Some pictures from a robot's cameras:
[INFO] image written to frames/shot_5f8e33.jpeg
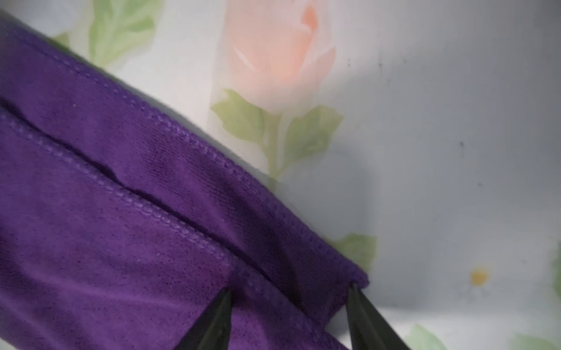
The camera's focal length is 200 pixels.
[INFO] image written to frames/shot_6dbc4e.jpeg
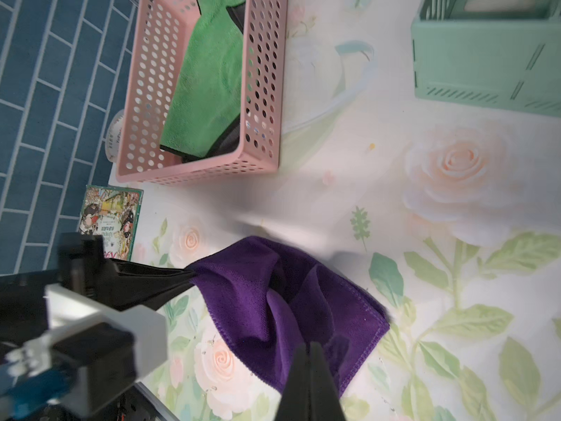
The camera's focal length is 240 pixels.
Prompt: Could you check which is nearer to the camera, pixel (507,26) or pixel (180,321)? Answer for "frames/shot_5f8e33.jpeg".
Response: The closer one is pixel (507,26).

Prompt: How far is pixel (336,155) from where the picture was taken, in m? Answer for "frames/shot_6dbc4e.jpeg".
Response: 0.289 m, roughly.

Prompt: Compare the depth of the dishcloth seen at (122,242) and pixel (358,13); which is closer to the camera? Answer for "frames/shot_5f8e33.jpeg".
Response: Going with pixel (358,13).

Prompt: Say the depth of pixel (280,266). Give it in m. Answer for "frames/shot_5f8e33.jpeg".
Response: The camera is 0.092 m from pixel (280,266).

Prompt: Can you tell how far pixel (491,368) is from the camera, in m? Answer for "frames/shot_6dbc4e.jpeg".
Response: I'd estimate 0.182 m.

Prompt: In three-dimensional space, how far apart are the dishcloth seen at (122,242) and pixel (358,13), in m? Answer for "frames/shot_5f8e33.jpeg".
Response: Around 0.138 m, point to point.

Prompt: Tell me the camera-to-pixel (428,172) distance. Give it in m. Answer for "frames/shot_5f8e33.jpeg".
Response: Around 0.080 m.

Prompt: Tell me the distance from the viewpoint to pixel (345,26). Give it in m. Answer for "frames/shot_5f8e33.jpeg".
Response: 0.072 m from the camera.

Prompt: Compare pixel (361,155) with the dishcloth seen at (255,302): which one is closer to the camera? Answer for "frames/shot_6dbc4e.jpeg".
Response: The dishcloth seen at (255,302) is the nearer one.

